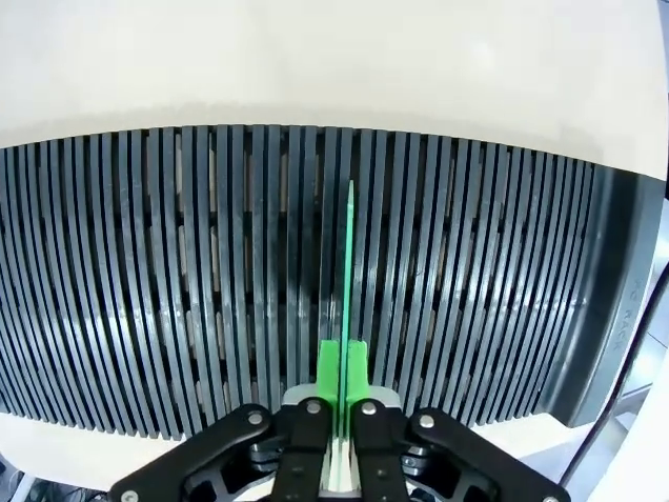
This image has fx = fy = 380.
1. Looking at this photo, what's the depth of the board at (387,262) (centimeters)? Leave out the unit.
18.3
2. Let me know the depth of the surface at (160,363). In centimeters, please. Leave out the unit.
18.4
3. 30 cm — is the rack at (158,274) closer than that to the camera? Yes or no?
Yes
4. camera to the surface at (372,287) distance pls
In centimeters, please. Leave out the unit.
18.7
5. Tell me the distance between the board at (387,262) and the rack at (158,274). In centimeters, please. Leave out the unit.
11.3
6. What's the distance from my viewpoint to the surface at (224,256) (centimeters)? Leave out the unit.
17.2
